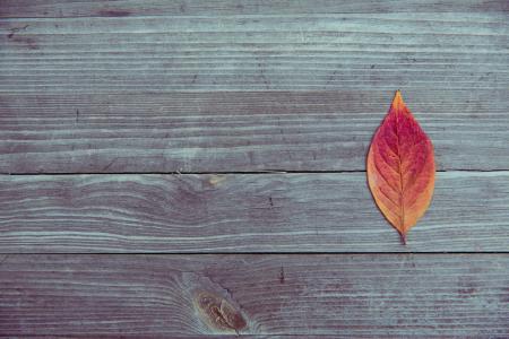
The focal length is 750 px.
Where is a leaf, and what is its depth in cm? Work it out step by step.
Location: (400, 167)
Opposite edges: (397, 90), (404, 243)
Size in pixels = √((404 − 397)² + (243 − 90)²) = 153 px
True size ≈ 7.5 cm
Distance from the camera = focal length × true size ÷ size in pixels = 750 × 7.5 ÷ 153 = 36.8 cm
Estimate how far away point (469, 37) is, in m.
0.377
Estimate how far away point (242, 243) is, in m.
0.374
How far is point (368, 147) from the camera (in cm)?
37.4
